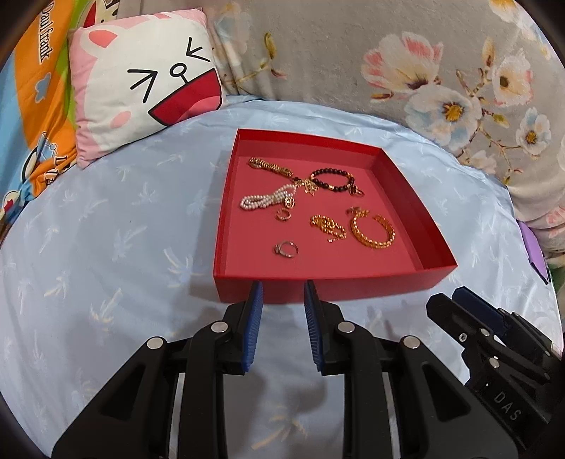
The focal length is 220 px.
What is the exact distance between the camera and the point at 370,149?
13.02 inches

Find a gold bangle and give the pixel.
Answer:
(373, 231)

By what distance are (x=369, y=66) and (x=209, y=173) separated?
42.5 cm

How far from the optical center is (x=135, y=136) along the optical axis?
31.5 centimetres

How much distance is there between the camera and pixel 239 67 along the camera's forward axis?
17.11 inches

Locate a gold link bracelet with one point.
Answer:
(270,167)

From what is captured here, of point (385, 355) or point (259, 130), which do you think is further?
point (259, 130)

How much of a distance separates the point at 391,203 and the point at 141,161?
0.408 metres

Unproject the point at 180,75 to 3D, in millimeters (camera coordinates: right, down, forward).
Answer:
(-201, -304, 313)

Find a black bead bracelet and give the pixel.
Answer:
[332,178]

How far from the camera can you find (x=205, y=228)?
226 mm

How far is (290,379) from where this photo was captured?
14.1cm

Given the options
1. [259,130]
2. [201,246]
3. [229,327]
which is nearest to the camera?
[229,327]

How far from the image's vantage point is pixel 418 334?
0.175 metres

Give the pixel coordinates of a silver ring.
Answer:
(286, 249)

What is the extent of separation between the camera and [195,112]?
38.5cm

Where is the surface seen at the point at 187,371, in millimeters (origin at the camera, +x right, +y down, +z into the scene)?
(-28, 43, 51)

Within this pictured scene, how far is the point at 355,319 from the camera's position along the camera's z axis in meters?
0.183

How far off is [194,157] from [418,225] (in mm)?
342

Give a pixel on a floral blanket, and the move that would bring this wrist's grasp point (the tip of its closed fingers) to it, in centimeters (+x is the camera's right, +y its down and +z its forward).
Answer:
(424, 71), offset (32.3, -39.5, 18.5)

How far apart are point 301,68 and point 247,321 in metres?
0.536

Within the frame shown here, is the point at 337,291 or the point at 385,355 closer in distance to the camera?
the point at 385,355

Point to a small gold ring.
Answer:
(283,214)
